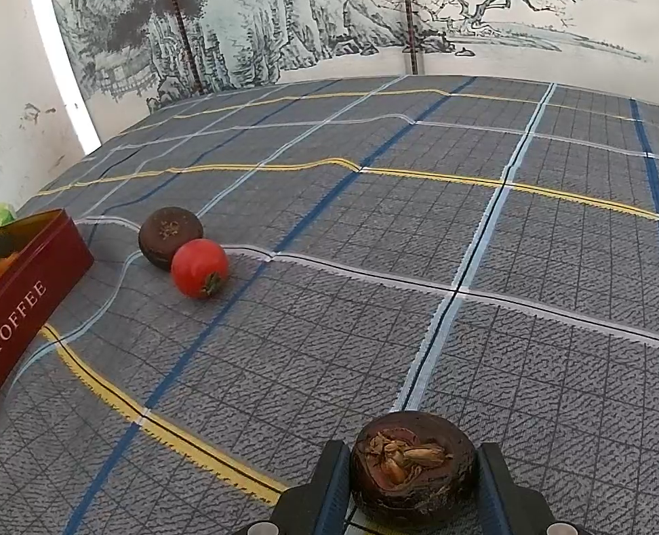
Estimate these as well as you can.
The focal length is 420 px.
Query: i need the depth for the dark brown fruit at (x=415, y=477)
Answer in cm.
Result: I'd say 9.9 cm.
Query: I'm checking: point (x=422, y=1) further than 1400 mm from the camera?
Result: no
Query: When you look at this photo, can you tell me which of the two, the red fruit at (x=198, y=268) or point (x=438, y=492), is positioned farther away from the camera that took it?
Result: It would be the red fruit at (x=198, y=268).
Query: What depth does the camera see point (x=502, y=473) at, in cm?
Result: 8.8 cm, roughly.
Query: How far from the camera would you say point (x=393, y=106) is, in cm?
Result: The camera is 42.7 cm from point (x=393, y=106).
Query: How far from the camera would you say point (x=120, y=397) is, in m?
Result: Approximately 0.175 m.
